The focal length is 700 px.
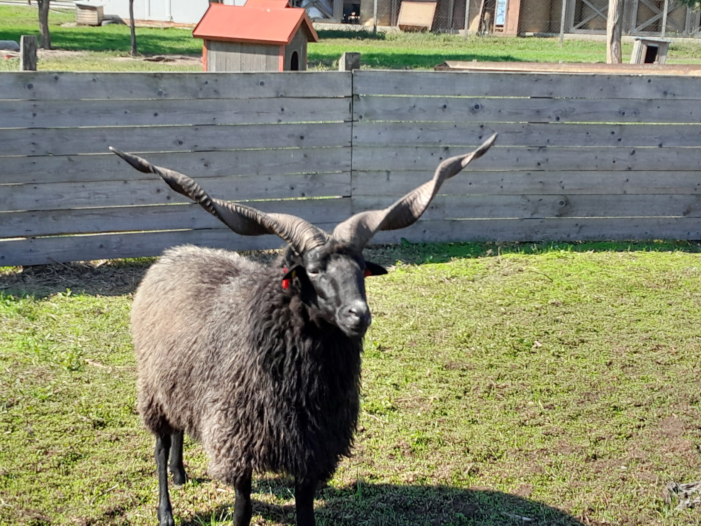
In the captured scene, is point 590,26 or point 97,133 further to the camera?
point 590,26

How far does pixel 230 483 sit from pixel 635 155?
652 centimetres

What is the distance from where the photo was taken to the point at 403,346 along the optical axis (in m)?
5.80

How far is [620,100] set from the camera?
26.5 feet

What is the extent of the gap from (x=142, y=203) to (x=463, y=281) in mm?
3367

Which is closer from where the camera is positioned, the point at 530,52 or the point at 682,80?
the point at 682,80

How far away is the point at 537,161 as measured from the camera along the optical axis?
8062mm

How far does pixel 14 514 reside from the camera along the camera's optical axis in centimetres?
374

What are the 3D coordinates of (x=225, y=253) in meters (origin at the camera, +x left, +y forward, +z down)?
(0.82, 4.59, -0.06)

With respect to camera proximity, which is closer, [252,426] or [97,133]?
[252,426]

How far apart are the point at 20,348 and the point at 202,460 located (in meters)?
2.01

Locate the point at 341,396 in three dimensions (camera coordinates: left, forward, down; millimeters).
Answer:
(44, 3576, 677)

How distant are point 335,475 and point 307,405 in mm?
929

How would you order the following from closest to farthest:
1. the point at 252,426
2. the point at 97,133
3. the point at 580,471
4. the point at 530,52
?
the point at 252,426
the point at 580,471
the point at 97,133
the point at 530,52

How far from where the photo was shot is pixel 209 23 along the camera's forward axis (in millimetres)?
10547

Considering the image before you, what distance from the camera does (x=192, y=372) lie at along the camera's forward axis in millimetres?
3777

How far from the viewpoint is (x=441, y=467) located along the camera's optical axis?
430 centimetres

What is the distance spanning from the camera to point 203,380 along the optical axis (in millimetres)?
3727

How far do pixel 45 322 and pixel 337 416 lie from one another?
343 cm

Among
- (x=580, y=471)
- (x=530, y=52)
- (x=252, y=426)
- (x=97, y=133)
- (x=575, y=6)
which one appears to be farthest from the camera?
(x=575, y=6)

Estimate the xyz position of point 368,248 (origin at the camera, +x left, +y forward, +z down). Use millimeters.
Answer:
(-204, 8008, -170)

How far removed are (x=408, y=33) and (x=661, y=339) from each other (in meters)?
24.6

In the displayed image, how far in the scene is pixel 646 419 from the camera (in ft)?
15.8
